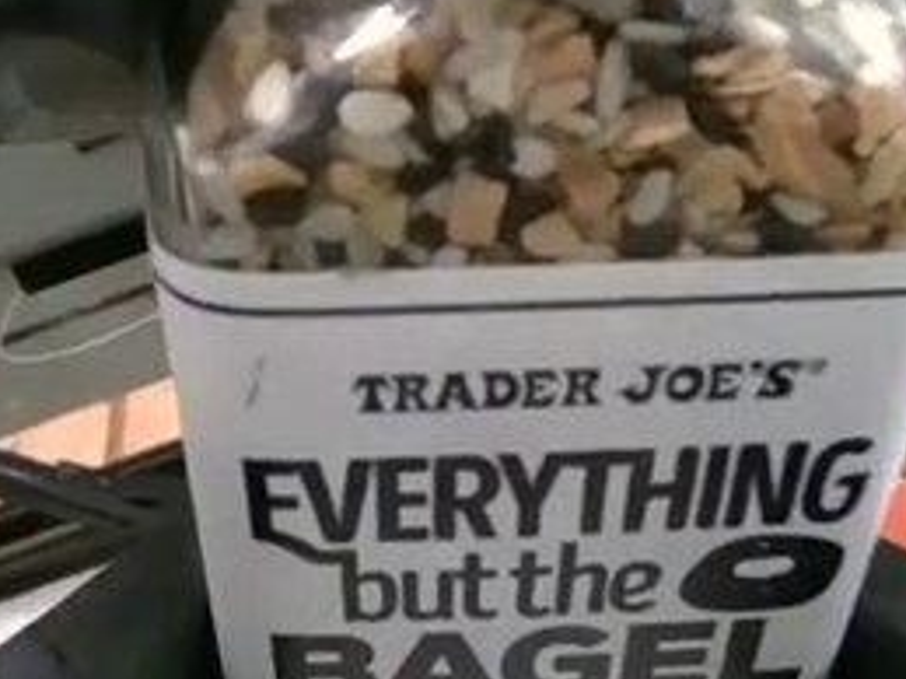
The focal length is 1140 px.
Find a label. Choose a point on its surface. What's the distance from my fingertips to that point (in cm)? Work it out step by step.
Where the fingertips would meet: pixel (517, 525), depth ≈ 10.9 cm
Label: pixel (540, 467), depth ≈ 6.5 cm
Ahead = object depth - fingertip depth = 6.5 - 10.9 = -4.4 cm
Right of the fingertips ≈ -0.3 cm
Down from the fingertips ≈ -1.1 cm
Straight-line distance = √(ahead² + right² + down²) = √((-4.4)² + (-0.3)² + (-1.1)²) = 4.5 cm
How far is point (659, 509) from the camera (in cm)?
6.7
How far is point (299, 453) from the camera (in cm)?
6.4
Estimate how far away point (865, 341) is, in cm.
6.1
